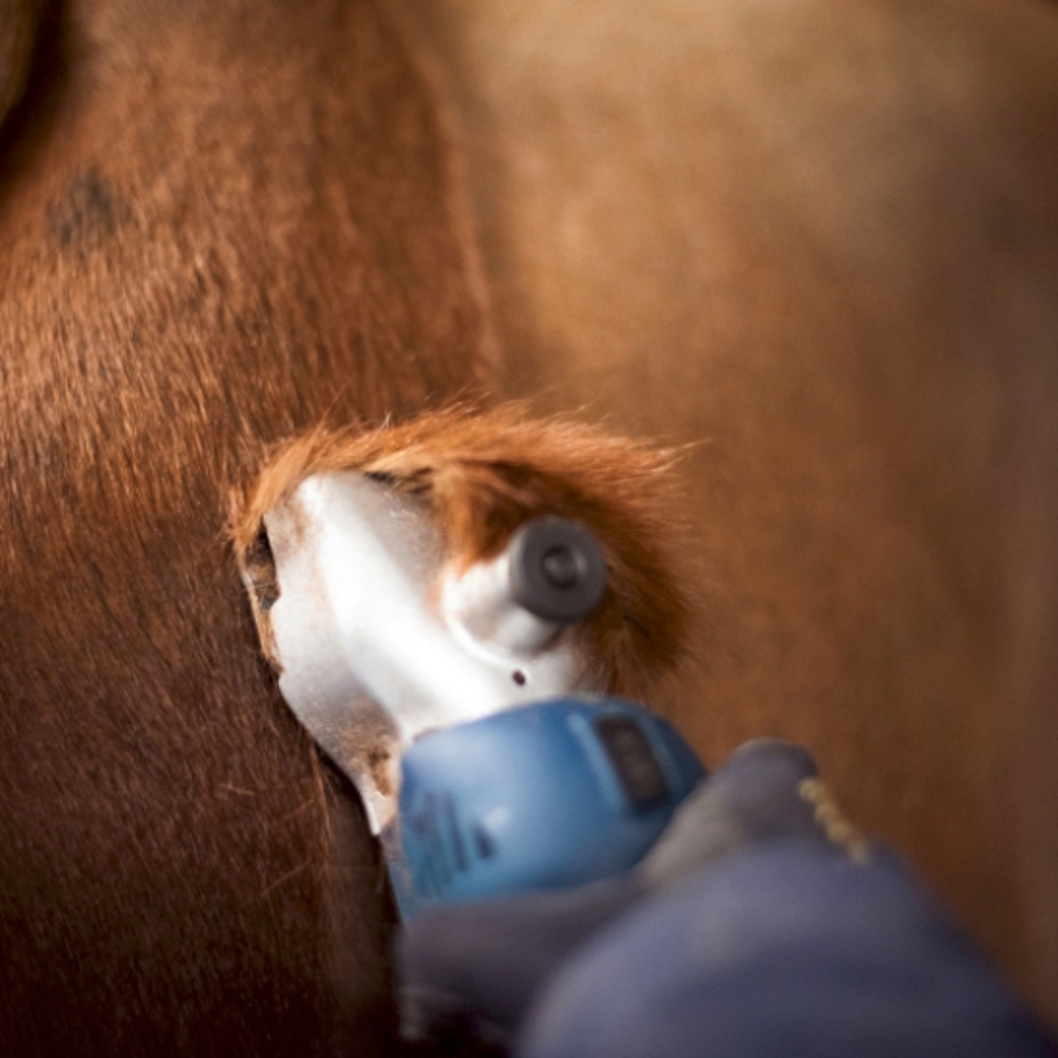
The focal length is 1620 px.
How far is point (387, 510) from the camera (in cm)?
44.9
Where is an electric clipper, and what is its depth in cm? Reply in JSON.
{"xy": [462, 695], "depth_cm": 42.1}
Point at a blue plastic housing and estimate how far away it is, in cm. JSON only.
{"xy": [535, 801], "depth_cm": 38.8}
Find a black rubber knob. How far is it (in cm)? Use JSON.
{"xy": [556, 570], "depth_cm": 41.3}
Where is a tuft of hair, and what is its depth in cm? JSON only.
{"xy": [524, 489], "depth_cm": 44.3}
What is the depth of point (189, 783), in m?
0.467
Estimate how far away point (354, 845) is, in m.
0.479
